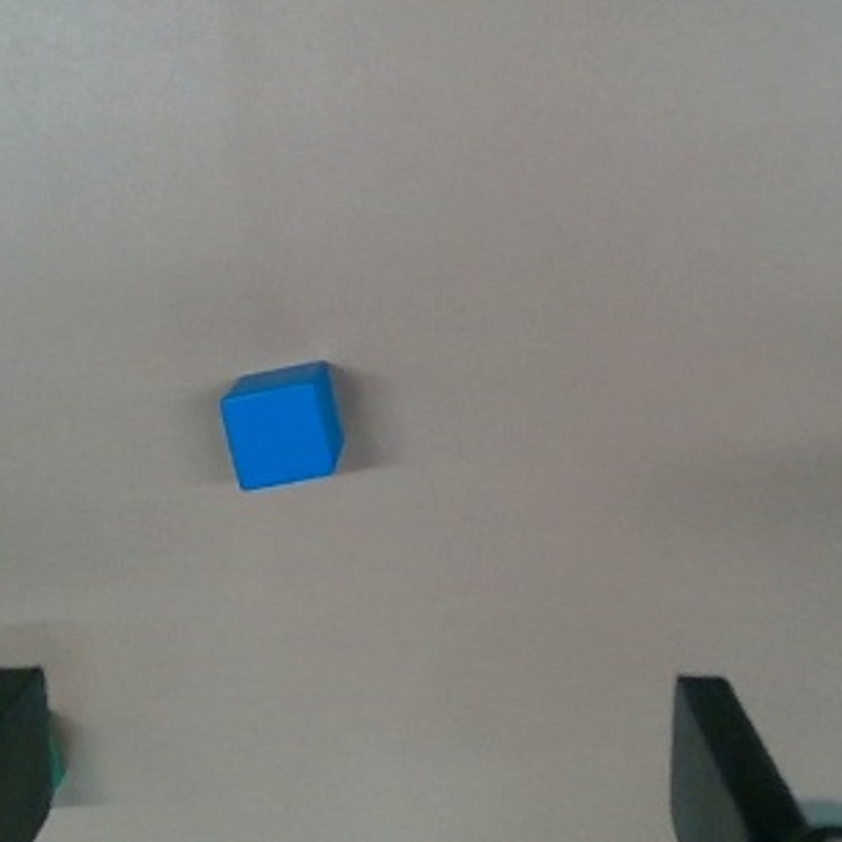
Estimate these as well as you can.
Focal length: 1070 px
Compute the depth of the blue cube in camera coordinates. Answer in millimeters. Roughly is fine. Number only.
526
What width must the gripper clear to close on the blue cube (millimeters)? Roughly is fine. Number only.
56
